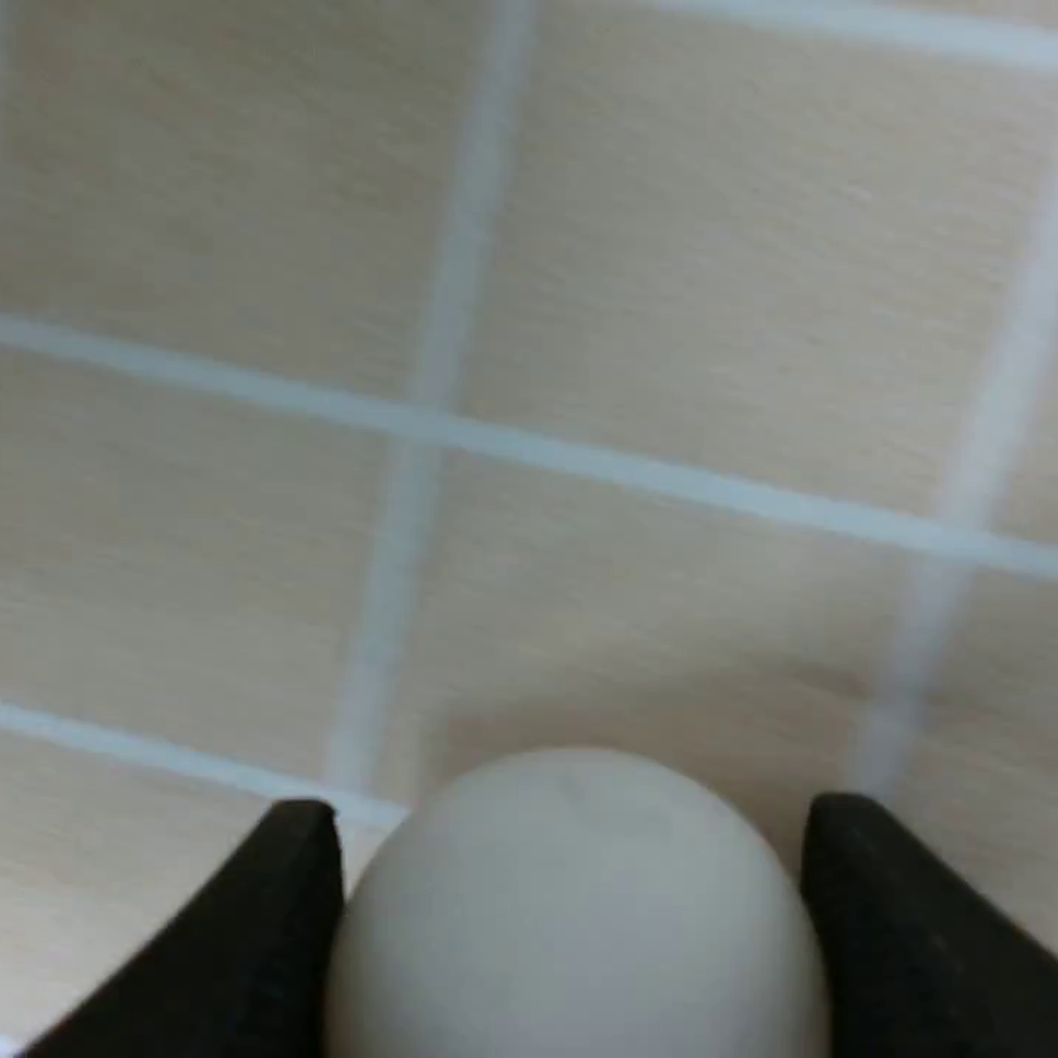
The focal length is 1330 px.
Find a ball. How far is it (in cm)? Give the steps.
Position in the image: (576, 923)
Edges: (350, 902), (801, 902)
Size in the image = 801 - 350 = 451 px
Actual size ≈ 3.4 cm
Distance = focal length × actual size / size in the image = 1330 × 3.4 / 451 = 10.0 cm
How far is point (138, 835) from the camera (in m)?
0.13
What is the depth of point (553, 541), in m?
0.12
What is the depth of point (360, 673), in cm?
12.4
